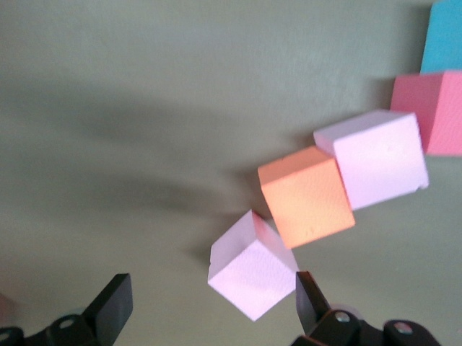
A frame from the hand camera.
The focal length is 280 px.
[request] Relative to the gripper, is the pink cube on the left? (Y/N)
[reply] N
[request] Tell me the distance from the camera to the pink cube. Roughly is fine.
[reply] 235 mm
